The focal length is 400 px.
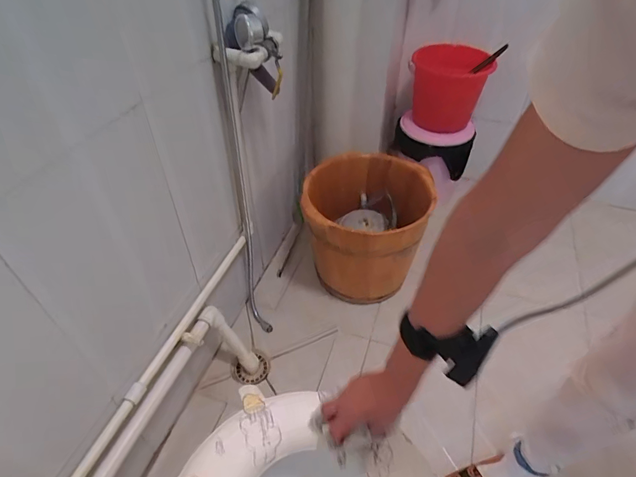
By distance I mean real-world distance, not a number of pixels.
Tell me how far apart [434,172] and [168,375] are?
1.036 m

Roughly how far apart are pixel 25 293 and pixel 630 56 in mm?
669

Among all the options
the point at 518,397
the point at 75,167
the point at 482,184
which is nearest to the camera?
the point at 482,184

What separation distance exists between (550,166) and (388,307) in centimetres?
92.7

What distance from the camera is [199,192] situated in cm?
97.4

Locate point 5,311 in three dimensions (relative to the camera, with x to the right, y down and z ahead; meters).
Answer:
(-0.400, 0.093, 0.515)

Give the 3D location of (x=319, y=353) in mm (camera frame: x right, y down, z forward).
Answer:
(3, 318, 1119)

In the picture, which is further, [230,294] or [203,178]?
[230,294]

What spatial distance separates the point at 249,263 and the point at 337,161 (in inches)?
15.15

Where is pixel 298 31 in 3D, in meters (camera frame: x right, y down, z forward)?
(-0.058, -0.603, 1.175)

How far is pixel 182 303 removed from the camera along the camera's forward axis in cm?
90.6

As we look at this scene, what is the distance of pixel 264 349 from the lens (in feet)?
3.618

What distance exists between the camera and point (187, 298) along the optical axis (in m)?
0.923

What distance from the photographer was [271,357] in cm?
109.5

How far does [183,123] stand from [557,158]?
74.9cm

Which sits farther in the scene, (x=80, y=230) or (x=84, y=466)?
(x=80, y=230)

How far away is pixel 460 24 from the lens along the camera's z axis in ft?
4.437

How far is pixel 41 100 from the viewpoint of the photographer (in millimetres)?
579

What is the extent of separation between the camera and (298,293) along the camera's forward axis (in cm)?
123.0

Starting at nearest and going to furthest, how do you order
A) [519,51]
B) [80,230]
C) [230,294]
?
[80,230] < [230,294] < [519,51]

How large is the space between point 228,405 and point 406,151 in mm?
957

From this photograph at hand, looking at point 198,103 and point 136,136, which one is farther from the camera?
point 198,103

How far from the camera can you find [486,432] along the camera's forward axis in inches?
37.58
